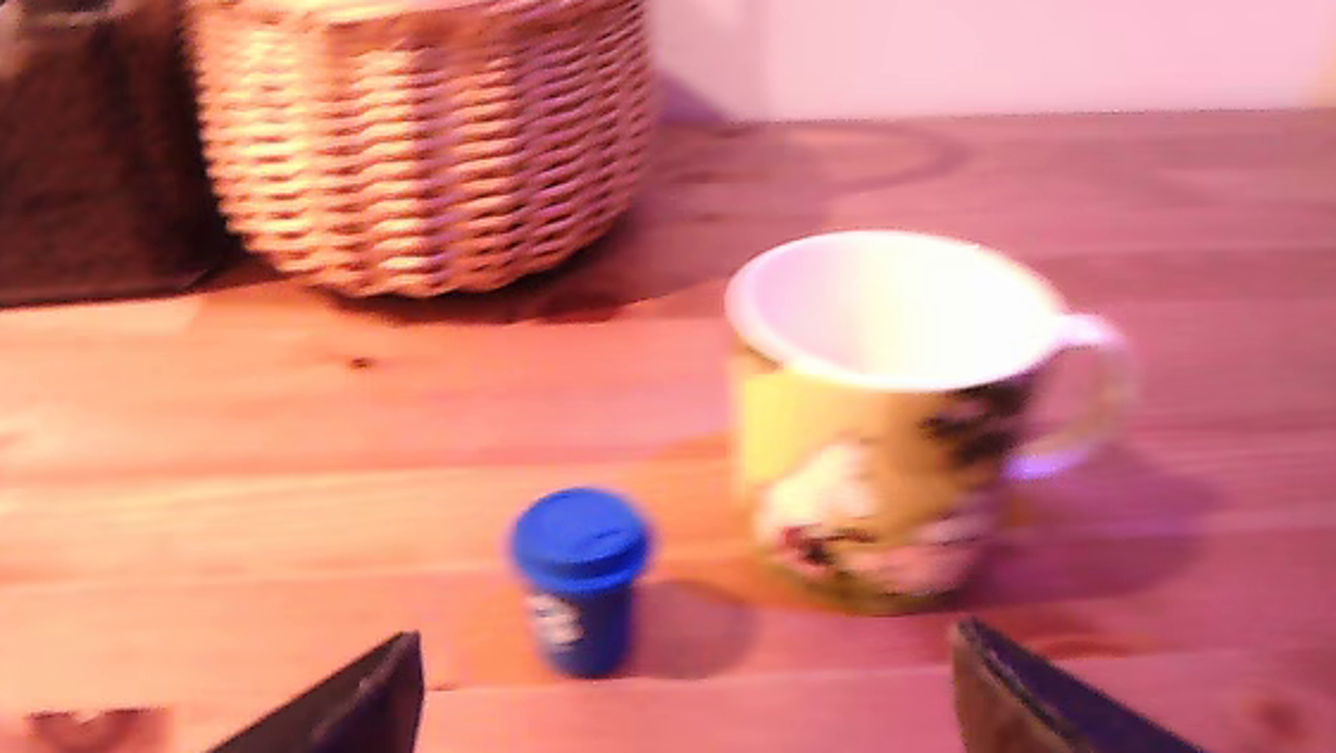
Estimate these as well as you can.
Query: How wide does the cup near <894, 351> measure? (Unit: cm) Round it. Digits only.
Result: 11
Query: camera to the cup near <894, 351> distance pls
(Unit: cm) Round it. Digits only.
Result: 31
